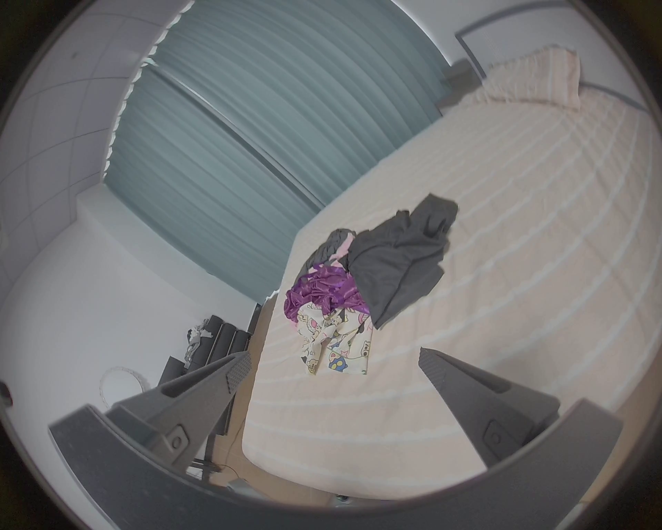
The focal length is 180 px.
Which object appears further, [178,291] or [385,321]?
[178,291]

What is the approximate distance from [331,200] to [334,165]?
1.009ft

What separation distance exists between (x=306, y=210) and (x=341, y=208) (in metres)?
0.651

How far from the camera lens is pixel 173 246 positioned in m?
1.741

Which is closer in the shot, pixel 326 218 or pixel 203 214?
pixel 326 218

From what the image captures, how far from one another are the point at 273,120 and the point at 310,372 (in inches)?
63.65

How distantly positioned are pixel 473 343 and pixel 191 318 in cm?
255.4

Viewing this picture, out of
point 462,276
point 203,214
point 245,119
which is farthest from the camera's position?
point 203,214

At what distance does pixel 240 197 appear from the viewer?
1.505 meters

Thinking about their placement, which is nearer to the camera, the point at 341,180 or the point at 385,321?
the point at 385,321

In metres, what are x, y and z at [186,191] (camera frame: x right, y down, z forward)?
(-1.435, -0.734, 1.396)

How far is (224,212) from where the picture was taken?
1583 millimetres

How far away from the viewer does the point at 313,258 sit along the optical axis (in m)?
0.731

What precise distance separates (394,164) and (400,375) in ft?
3.372

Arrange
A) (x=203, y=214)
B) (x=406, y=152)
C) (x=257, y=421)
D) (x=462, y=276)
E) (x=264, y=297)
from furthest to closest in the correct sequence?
(x=264, y=297) → (x=203, y=214) → (x=406, y=152) → (x=257, y=421) → (x=462, y=276)

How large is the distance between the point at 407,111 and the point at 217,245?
2.261 meters

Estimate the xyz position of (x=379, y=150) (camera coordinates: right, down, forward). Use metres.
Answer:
(0.401, -0.935, 1.282)

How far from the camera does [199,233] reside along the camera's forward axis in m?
1.690

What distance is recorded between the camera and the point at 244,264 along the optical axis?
1.988 metres

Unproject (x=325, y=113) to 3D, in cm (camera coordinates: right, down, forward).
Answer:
(-3.8, -115.6, 111.0)

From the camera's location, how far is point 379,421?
238 millimetres

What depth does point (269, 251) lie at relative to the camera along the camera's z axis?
6.233 feet

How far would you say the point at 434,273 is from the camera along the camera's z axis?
335mm
